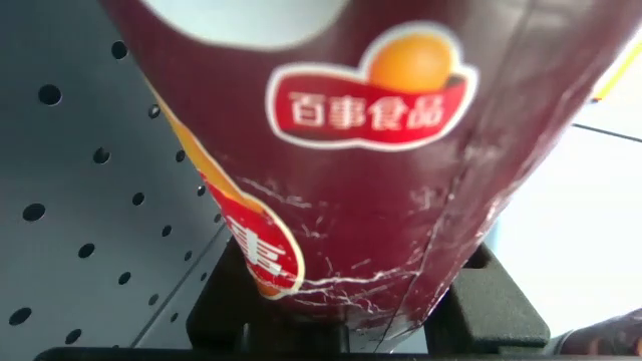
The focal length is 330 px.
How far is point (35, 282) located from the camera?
105 millimetres

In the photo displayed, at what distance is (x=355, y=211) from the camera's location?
0.143 ft

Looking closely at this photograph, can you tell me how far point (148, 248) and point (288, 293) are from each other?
10.5 centimetres

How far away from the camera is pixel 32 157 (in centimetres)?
9.4

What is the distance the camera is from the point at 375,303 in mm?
63

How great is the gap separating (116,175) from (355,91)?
115mm

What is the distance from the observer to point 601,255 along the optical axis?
0.24 m

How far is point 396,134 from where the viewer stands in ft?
0.12

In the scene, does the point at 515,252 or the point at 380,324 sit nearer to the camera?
the point at 380,324

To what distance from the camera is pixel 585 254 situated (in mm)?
237

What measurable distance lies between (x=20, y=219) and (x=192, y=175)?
2.47 inches

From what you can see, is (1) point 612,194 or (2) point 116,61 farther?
(1) point 612,194

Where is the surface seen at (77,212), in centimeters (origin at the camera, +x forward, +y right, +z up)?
(10.9, -8.2, -1.0)

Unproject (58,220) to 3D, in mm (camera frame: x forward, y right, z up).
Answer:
(105, -85, -12)

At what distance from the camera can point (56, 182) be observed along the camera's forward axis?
0.10m

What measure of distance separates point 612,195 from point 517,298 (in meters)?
0.28

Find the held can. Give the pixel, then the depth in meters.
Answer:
(381, 171), 0.039 meters

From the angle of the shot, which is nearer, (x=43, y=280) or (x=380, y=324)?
(x=380, y=324)
